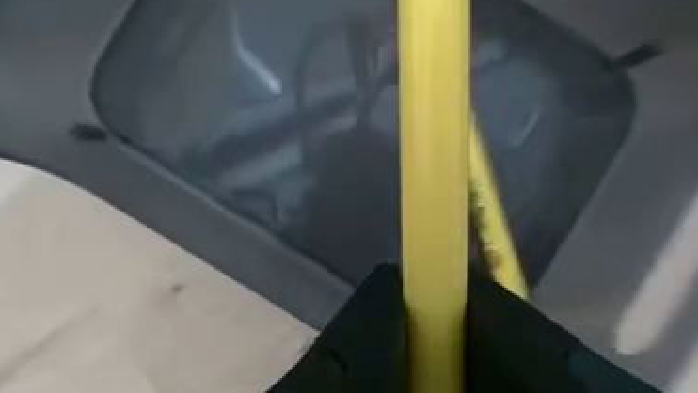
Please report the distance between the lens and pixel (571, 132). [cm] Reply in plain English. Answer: In this image, the depth of pixel (571, 132) is roughly 23cm.
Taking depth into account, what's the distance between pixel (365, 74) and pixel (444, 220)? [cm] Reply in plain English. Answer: Pixel (444, 220) lies at a distance from pixel (365, 74) of about 15cm.
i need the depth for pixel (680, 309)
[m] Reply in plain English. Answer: The z-distance from the camera to pixel (680, 309) is 0.23m.
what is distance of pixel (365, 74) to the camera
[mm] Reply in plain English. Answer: Relative to the camera, pixel (365, 74) sits at a depth of 222mm.
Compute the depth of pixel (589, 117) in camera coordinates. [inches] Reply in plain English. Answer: From the viewpoint of this photo, pixel (589, 117) is 9in away.
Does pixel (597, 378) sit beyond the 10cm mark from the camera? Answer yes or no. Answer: no
